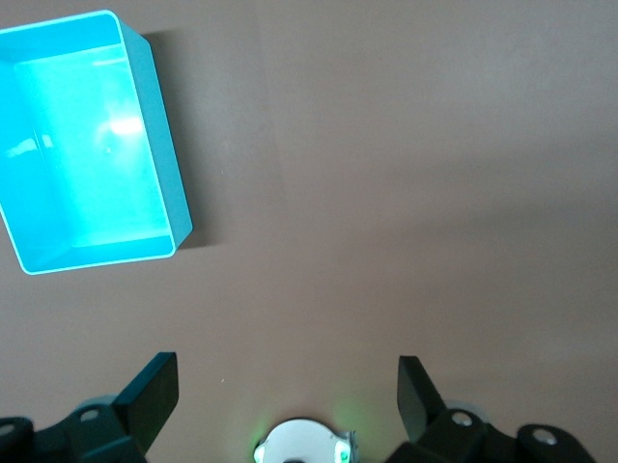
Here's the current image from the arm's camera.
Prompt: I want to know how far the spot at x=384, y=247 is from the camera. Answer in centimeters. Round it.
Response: From where the picture was taken, the spot at x=384, y=247 is about 62 cm away.

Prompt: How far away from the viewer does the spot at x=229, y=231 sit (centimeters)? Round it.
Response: The spot at x=229, y=231 lies at roughly 63 cm from the camera.

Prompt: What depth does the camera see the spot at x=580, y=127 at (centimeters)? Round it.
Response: The depth of the spot at x=580, y=127 is 56 cm.

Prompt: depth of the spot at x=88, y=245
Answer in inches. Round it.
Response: The spot at x=88, y=245 lies at roughly 25 in from the camera.

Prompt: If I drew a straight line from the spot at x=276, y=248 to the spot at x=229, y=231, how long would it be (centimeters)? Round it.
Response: Going straight from the spot at x=276, y=248 to the spot at x=229, y=231 covers 8 cm.

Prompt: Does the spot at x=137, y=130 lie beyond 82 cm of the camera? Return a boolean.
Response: false

